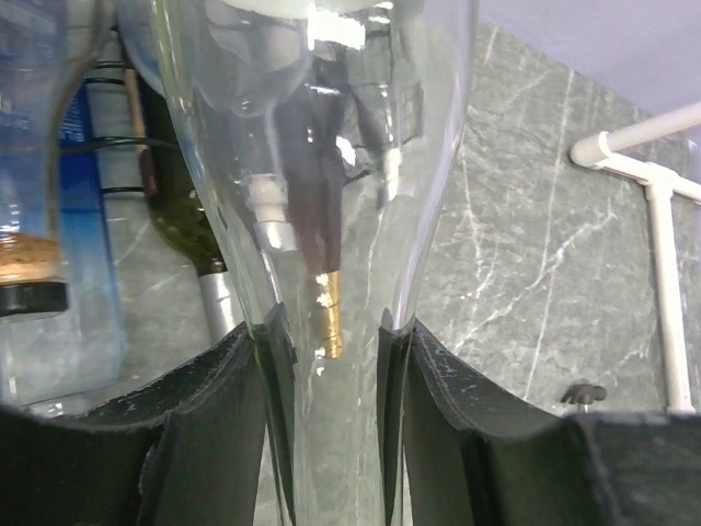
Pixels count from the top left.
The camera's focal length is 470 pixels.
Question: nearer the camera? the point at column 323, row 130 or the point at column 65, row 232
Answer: It's the point at column 323, row 130.

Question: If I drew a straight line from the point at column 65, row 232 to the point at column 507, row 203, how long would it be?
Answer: About 44.4 cm, straight-line.

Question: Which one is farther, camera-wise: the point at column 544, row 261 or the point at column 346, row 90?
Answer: Looks like the point at column 544, row 261.

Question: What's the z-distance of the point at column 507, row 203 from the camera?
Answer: Roughly 54.1 cm from the viewpoint.

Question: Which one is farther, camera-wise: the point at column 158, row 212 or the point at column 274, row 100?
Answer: The point at column 158, row 212, it's more distant.

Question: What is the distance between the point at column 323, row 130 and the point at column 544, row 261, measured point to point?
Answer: 48.9 cm or so.

